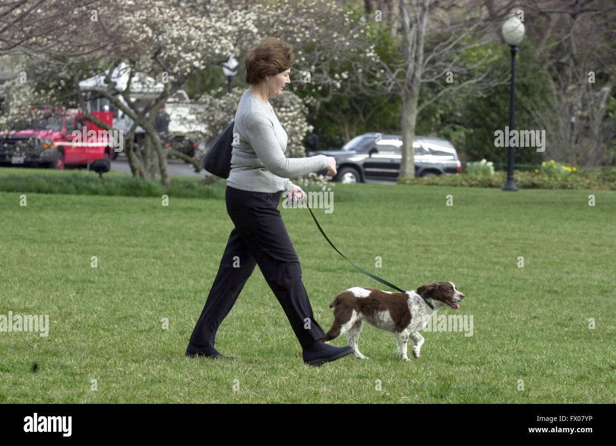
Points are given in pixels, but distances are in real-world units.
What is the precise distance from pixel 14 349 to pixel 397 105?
105 feet

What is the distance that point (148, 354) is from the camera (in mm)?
5855

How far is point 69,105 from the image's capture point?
21.5 metres

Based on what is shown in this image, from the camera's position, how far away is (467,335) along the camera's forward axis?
696cm

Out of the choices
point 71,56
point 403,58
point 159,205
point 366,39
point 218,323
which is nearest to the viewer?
point 218,323

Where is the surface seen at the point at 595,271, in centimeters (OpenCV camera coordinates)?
(375, 63, 1095)

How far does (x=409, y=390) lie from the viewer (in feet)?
16.4

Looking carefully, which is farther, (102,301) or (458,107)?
(458,107)

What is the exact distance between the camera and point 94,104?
34688 mm

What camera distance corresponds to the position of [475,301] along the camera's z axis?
870 cm

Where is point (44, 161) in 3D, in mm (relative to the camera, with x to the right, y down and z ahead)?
(-9324, -2170, 29766)

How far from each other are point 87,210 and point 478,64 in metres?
18.0

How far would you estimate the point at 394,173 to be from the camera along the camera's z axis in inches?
1237

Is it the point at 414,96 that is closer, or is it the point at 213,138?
the point at 213,138

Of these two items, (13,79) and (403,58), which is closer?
(13,79)

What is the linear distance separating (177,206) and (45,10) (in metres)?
4.67

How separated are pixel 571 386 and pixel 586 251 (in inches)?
315

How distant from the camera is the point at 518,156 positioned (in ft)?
112

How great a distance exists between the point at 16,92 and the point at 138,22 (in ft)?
16.4

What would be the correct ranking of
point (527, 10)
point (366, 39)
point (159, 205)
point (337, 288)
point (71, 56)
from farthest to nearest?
point (366, 39)
point (527, 10)
point (159, 205)
point (71, 56)
point (337, 288)

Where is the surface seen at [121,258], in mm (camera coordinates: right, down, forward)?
(-2404, 454, 10828)

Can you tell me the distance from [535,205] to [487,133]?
1497 cm

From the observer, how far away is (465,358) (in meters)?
6.01
